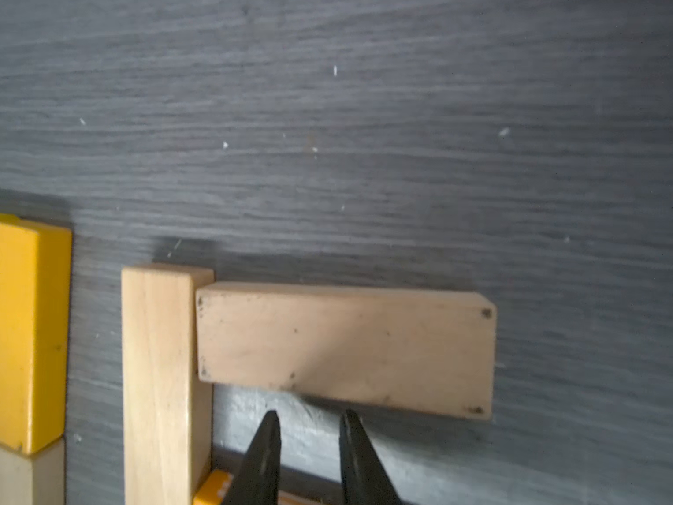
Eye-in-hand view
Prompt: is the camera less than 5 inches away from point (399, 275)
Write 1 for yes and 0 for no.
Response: 1

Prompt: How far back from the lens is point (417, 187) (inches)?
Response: I'd say 3.7 inches.

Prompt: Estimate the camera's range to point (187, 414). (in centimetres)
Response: Depth: 9.8 centimetres.

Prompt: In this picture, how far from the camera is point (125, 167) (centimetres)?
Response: Point (125, 167) sits about 11.4 centimetres away.

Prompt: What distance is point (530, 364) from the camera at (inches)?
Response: About 3.6 inches from the camera.

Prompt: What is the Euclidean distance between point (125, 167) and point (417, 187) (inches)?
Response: Roughly 4.4 inches in a straight line.

